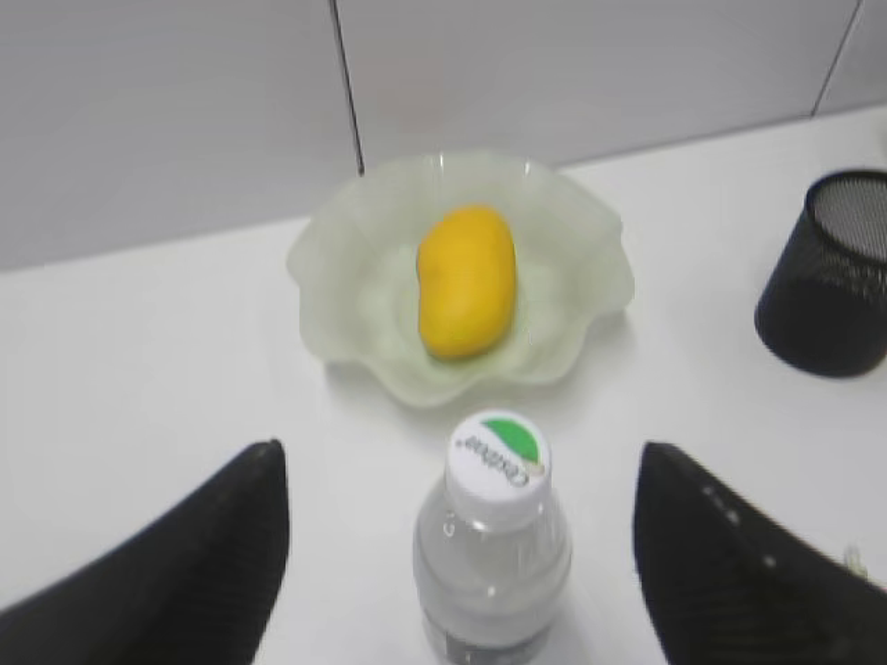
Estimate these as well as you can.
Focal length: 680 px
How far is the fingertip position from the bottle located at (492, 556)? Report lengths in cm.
10.7 centimeters
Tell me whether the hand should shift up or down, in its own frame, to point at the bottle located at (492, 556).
down
